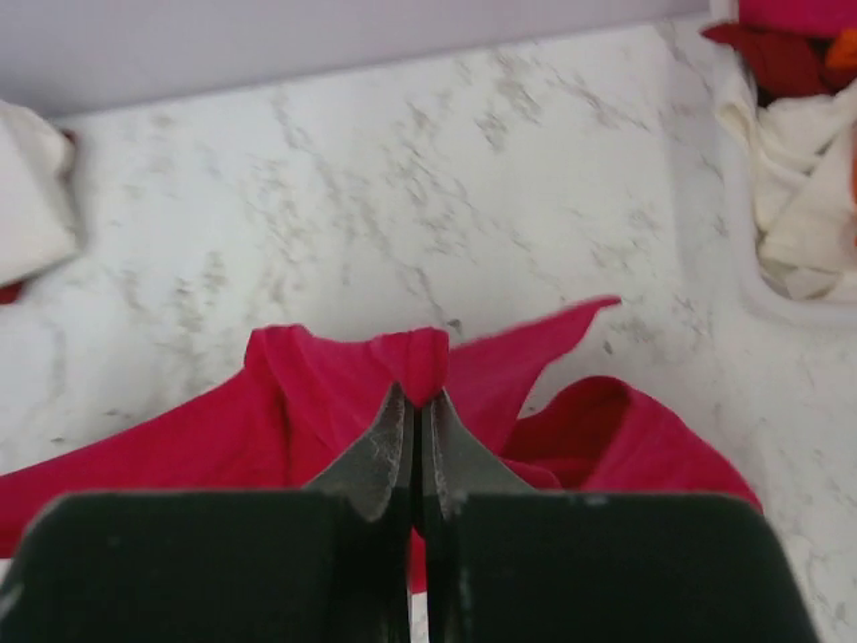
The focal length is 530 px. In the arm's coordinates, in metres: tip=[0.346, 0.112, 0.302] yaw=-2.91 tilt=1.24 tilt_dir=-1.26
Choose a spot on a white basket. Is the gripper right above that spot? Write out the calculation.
White basket: at (763, 300)
Where the gripper would land: (509, 478)
Gap right in the picture ≈ 0.169 m
Gap up in the picture ≈ 0.091 m
Picture right, in the arm's axes = (cos(yaw), sin(yaw)) = (cos(-2.91), sin(-2.91)) = (-0.973, -0.230)
Picture up, in the arm's axes = (-sin(yaw), cos(yaw)) = (0.230, -0.973)
Move = gap right * picture right + gap up * picture up = 0.169 * (-0.973, -0.230) + 0.091 * (0.230, -0.973) = (-0.144, -0.127) m
New position = tip + move = (0.346, 0.112) + (-0.144, -0.127) = (0.202, -0.015) m
Distance to move = sqrt((-0.144)^2 + (-0.127)^2) = 0.192 m
Lined up (within 0.02 m)? 0.192 >= 0.02, so no
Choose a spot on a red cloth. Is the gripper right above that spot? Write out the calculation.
Red cloth: at (786, 60)
Where the gripper would land: (509, 478)
Gap right in the picture ≈ 0.213 m
Gap up in the picture ≈ 0.253 m
Picture right, in the arm's axes = (cos(yaw), sin(yaw)) = (cos(-2.91), sin(-2.91)) = (-0.973, -0.230)
Picture up, in the arm's axes = (-sin(yaw), cos(yaw)) = (0.230, -0.973)
Move = gap right * picture right + gap up * picture up = 0.213 * (-0.973, -0.230) + 0.253 * (0.230, -0.973) = (-0.149, -0.295) m
New position = tip + move = (0.346, 0.112) + (-0.149, -0.295) = (0.197, -0.183) m
Distance to move = sqrt((-0.149)^2 + (-0.295)^2) = 0.330 m
Lined up (within 0.02 m)? 0.330 >= 0.02, so no
